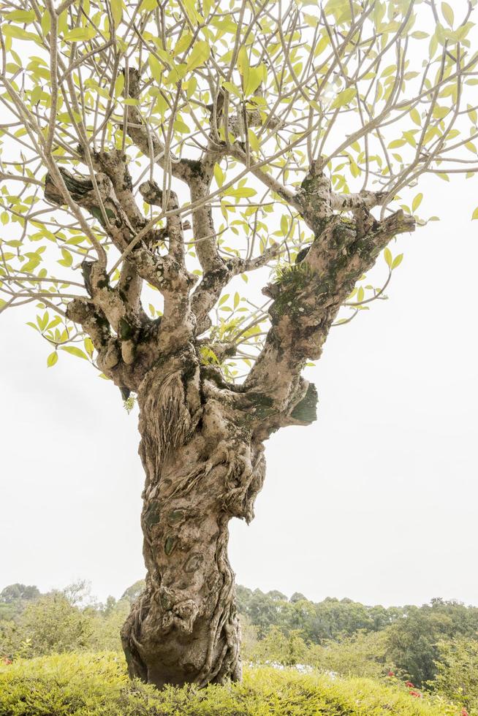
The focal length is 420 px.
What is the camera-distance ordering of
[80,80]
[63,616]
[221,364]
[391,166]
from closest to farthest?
[80,80], [391,166], [221,364], [63,616]

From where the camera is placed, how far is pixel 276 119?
2.28 m

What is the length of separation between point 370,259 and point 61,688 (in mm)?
2193

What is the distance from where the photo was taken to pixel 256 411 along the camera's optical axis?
2.22 meters

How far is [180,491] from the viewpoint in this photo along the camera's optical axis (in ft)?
6.61

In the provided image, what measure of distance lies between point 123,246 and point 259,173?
79 centimetres

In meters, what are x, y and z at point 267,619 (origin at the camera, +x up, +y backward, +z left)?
(-5.19, -8.38, -0.57)

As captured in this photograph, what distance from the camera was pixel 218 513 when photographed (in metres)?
2.06

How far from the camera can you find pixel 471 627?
268 inches

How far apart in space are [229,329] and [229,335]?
4cm

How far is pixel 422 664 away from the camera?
21.8 ft

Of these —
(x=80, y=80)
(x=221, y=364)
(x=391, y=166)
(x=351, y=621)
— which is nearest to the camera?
(x=80, y=80)

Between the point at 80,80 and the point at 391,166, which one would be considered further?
the point at 391,166

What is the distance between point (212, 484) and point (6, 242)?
1.65 m

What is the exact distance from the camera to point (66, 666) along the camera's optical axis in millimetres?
1876

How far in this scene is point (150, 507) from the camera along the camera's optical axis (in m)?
2.04

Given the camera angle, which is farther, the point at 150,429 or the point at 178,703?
the point at 150,429

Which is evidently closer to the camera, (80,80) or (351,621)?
(80,80)

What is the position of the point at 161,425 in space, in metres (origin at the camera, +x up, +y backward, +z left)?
(-0.35, -2.17, 0.40)

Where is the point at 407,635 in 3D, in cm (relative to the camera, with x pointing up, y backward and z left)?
(-456, -692, -276)

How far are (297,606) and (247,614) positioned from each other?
1061mm

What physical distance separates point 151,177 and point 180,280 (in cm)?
51

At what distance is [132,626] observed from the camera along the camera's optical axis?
1891 mm
